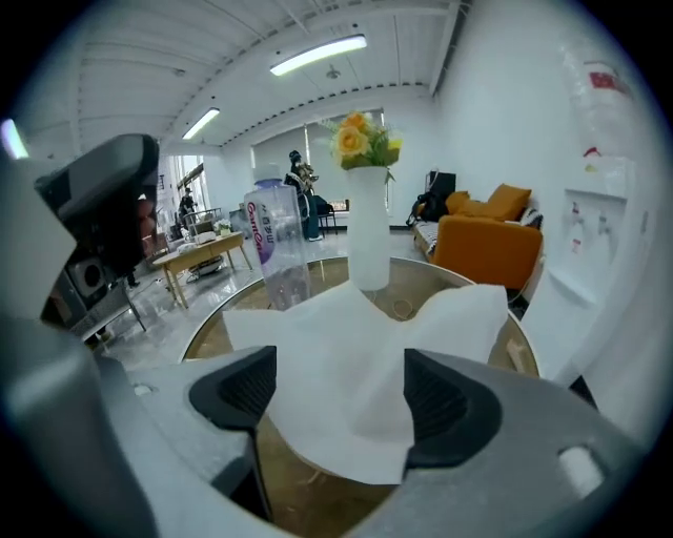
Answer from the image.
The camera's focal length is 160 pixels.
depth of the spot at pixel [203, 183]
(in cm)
404.3cm
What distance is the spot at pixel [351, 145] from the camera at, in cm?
17.8cm
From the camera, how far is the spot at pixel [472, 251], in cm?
74.4cm
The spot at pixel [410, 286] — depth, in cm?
34.0cm
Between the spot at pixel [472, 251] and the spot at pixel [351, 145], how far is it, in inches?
37.0in
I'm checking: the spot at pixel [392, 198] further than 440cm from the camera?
no
